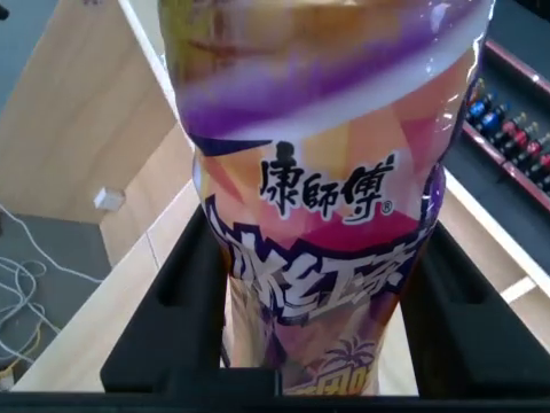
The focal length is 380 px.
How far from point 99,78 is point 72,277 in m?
0.691

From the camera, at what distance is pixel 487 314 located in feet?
0.255

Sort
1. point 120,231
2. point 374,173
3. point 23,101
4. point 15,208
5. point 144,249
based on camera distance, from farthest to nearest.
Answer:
point 120,231 > point 15,208 > point 23,101 > point 144,249 > point 374,173

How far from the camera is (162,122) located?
4.363ft

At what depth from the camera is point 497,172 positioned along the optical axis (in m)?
2.011

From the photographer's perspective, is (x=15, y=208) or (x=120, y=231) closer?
(x=15, y=208)

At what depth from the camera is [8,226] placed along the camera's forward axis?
133.1 cm

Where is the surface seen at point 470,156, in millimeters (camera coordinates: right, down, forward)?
(1108, -283, 2115)

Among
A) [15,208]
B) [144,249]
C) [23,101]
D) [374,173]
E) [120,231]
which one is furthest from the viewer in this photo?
[120,231]

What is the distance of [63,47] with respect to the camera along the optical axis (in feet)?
3.383

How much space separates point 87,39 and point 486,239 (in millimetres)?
1106

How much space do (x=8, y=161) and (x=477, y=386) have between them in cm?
145.5

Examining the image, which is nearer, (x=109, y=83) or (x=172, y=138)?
(x=109, y=83)

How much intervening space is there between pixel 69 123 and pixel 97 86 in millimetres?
158

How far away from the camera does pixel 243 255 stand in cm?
8.3

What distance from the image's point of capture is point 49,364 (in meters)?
0.724

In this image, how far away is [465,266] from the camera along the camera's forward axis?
8.9cm

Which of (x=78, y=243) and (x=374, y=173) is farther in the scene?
(x=78, y=243)

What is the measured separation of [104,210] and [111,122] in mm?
423

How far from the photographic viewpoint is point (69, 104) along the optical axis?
3.776 feet

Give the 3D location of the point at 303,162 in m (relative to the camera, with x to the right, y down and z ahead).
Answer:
(0.005, -0.008, 0.065)

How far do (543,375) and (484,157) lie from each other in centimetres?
229.9

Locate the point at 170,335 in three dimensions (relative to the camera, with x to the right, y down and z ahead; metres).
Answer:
(-0.021, 0.026, 0.076)
